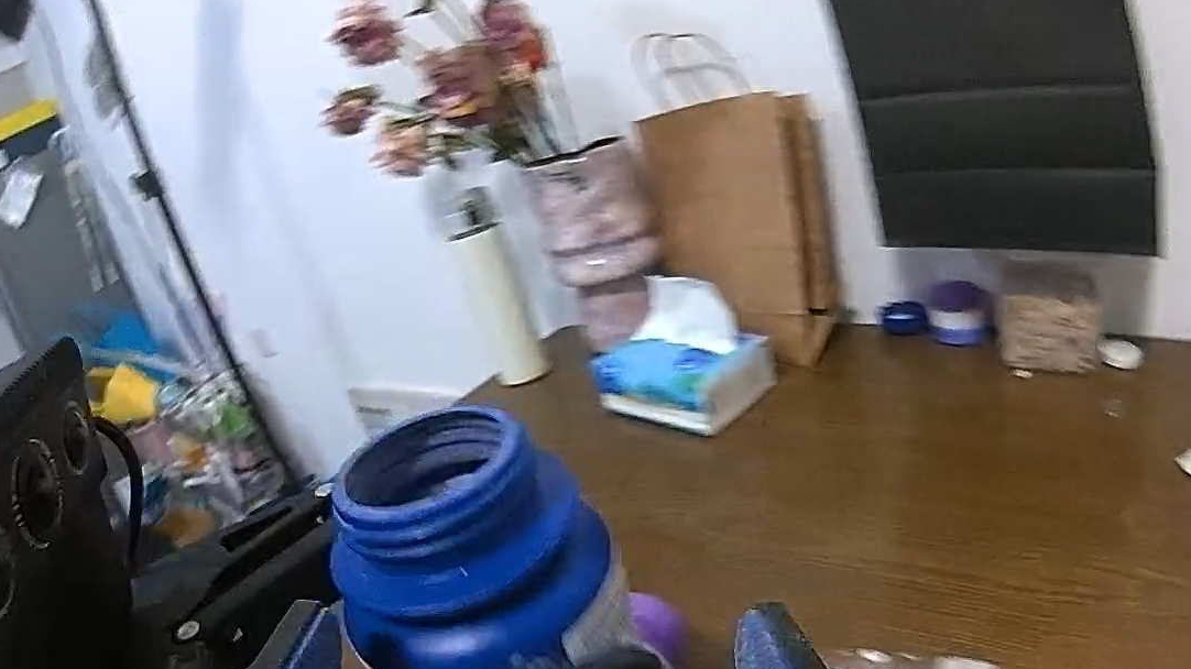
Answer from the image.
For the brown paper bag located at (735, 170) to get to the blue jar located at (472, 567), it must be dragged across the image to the left.
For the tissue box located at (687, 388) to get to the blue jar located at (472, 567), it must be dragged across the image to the left.
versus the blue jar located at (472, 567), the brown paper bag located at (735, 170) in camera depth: farther
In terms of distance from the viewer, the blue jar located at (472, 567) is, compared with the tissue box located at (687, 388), closer.
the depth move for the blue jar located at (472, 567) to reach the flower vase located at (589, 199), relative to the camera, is farther
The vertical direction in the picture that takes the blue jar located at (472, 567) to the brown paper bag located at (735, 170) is up.
